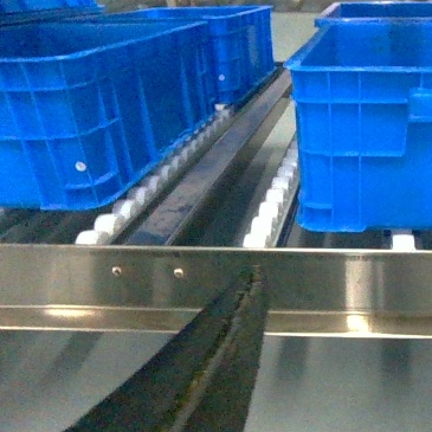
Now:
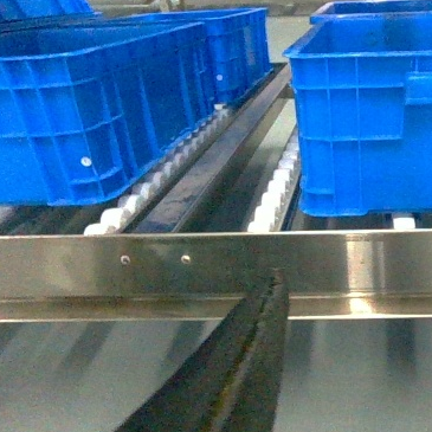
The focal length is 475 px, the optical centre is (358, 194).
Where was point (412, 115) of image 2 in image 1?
[415, 132]
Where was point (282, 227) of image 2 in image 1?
[279, 239]
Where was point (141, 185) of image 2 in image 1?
[137, 189]
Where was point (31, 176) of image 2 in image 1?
[24, 180]
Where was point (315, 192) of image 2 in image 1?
[313, 206]
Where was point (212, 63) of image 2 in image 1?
[214, 63]
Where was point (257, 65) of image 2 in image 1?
[261, 64]
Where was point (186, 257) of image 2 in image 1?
[179, 270]
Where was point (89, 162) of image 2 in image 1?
[83, 167]
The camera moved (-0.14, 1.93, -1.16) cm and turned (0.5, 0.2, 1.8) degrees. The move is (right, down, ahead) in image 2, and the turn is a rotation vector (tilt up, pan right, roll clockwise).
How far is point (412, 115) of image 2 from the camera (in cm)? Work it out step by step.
Match in image 1: (415, 132)
Lens distortion: small
Corrected for the turn = (415, 132) rotated by (-0.5, -0.2, -1.8) degrees = (411, 135)
Disparity in y = 135 - 115 = 20 px
Pixels from centre = 135 - 194 = -59 px
Depth = (focal length × move down - pixels from centre × move ahead) / disparity = (475 × 1.93 - (-59) × (-1.16)) / 20 = (916.75 - 68.44) / 20 = 848.31 / 20 = 42.4 cm
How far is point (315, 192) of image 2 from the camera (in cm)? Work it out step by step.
Match in image 1: (313, 206)
Lens distortion: small
Corrected for the turn = (313, 206) rotated by (-0.5, -0.2, -1.8) degrees = (312, 212)
Disparity in y = 212 - 192 = 20 px
Pixels from centre = 212 - 194 = 18 px
Depth = (focal length × move down - pixels from centre × move ahead) / disparity = (475 × 1.93 - 18 × (-1.16)) / 20 = (916.75 - (-20.88)) / 20 = 937.63 / 20 = 46.9 cm
